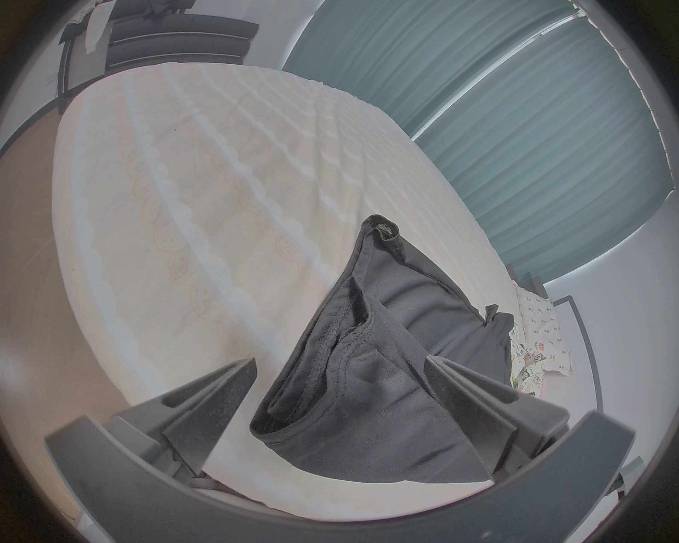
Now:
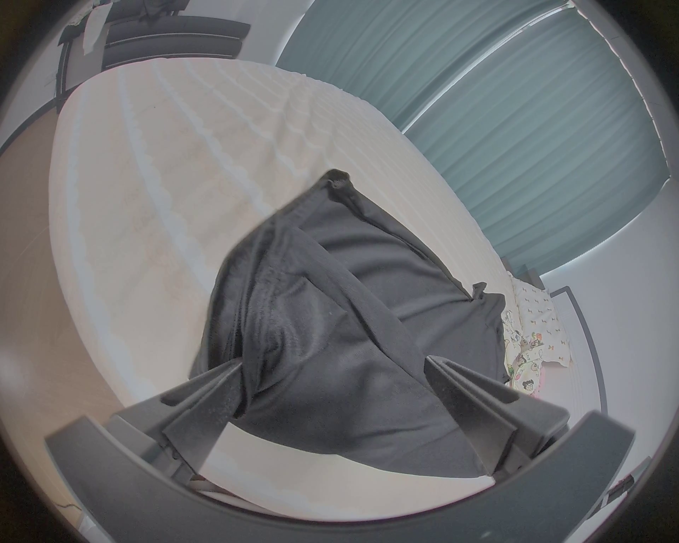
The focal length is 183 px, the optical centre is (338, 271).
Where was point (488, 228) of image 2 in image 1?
[495, 236]
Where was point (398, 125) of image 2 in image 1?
[410, 132]
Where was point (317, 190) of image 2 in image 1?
[365, 239]
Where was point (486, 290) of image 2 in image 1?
[497, 311]
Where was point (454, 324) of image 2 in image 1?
[472, 351]
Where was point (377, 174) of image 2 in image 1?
[405, 203]
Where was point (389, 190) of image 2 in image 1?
[417, 220]
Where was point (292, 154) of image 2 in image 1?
[334, 194]
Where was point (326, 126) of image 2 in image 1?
[356, 150]
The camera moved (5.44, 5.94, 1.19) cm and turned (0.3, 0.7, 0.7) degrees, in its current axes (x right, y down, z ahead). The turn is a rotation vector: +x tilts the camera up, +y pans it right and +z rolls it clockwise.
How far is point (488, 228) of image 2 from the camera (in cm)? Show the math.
Same point in image 1: (495, 236)
Lens distortion: too large to triangulate
Estimated depth ≈ 131.5 cm
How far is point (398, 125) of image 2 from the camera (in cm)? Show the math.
Same point in image 1: (410, 132)
Lens distortion: too large to triangulate
Estimated depth ≈ 120.3 cm
